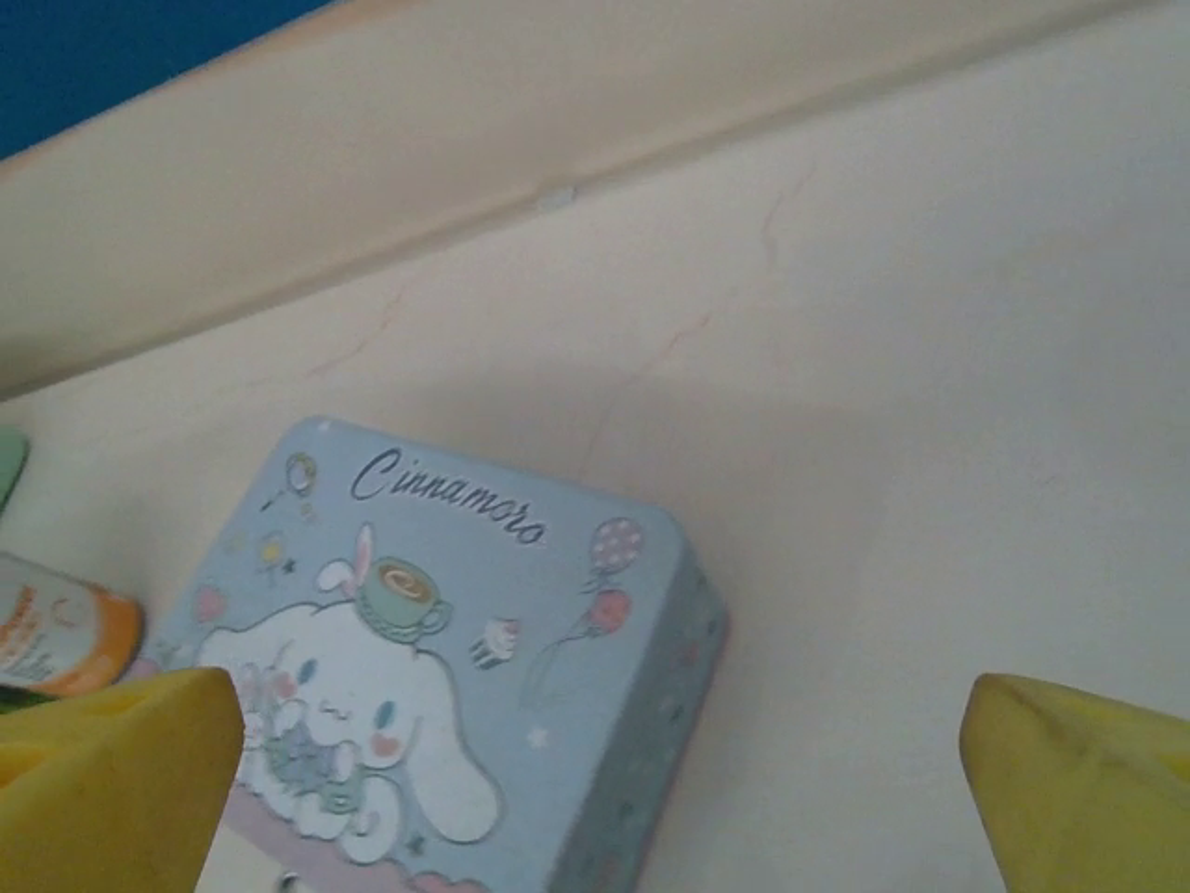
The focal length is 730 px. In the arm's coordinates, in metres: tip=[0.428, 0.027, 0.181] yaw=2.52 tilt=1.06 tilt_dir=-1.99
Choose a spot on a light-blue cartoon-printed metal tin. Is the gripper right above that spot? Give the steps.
Light-blue cartoon-printed metal tin: pixel (469, 650)
Where the gripper would land: (784, 822)
Error right in the image: about -0.074 m
Error up in the image: about 0.039 m
Image right, in the arm's axes = (cos(yaw), sin(yaw)) = (cos(2.52), sin(2.52)) = (-0.813, 0.582)
Image up, in the arm's axes = (-sin(yaw), cos(yaw)) = (-0.582, -0.813)
Move = error right * image right + error up * image up = -0.074 * (-0.813, 0.582) + 0.039 * (-0.582, -0.813) = (0.037, -0.075) m
Target = tip + move = (0.428, 0.027) + (0.037, -0.075) = (0.465, -0.048) m
Length of the move = sqrt(0.037^2 + (-0.075)^2) = 0.084 m
Lined up (within 0.02 m)? 0.084 >= 0.02, so no
